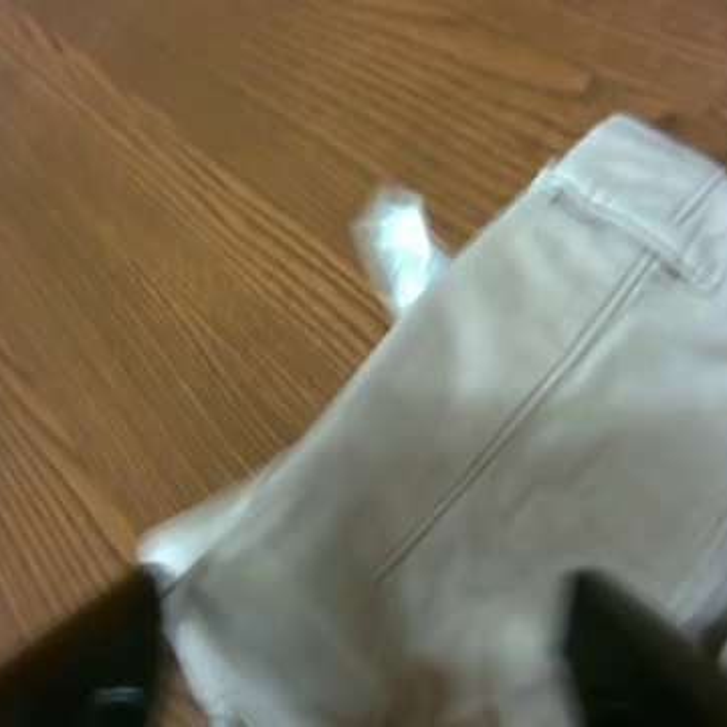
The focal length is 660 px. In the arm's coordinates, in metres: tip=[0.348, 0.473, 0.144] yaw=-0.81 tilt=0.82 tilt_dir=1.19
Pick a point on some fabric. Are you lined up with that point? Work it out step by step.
Fabric: pixel (689, 380)
Where the gripper would land, going straight down: (541, 579)
Error right in the picture ≈ 0.053 m
Error up in the picture ≈ 0.063 m
Picture right, in the arm's axes = (cos(yaw), sin(yaw)) = (cos(-0.81), sin(-0.81)) = (0.689, -0.724)
Picture up, in the arm's axes = (-sin(yaw), cos(yaw)) = (0.724, 0.689)
Move = error right · picture right + error up · picture up = 0.053 · (0.689, -0.724) + 0.063 · (0.724, 0.689) = (0.082, 0.005) m
New position = tip + move = (0.348, 0.473) + (0.082, 0.005) = (0.430, 0.478) m
Length of the move = √(0.082² + 0.005²) = 0.082 m
Lined up (within 0.02 m)? 0.082 ≥ 0.02, so no
